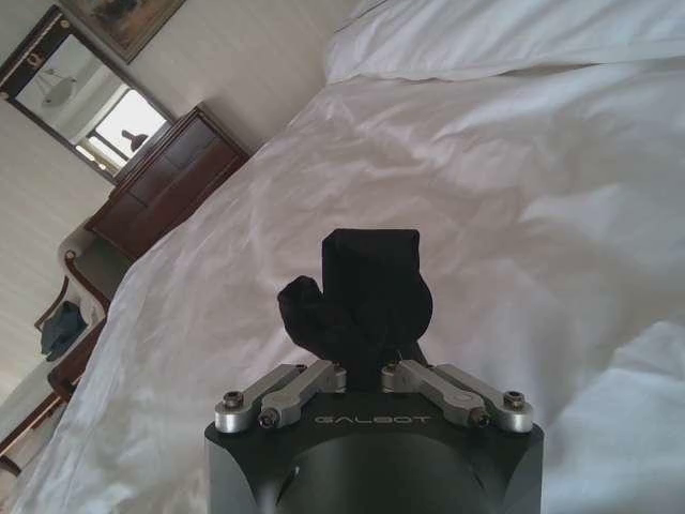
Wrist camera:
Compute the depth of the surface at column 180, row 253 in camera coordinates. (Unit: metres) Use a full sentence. From the viewpoint of this photo, the surface at column 180, row 253 is 1.181 m away.
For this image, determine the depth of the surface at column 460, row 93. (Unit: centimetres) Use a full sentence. The camera sees the surface at column 460, row 93 at a depth of 59.7 cm.
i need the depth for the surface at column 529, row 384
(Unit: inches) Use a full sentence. The estimated depth of the surface at column 529, row 384 from the camera is 9.9 in.
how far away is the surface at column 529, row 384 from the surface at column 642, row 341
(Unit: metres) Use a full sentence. Between the surface at column 642, row 341 and the surface at column 529, row 384, the distance is 0.065 m.
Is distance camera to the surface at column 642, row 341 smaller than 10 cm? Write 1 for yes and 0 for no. 0
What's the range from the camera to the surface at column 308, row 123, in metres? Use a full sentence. The distance between the lens and the surface at column 308, row 123 is 1.255 m.
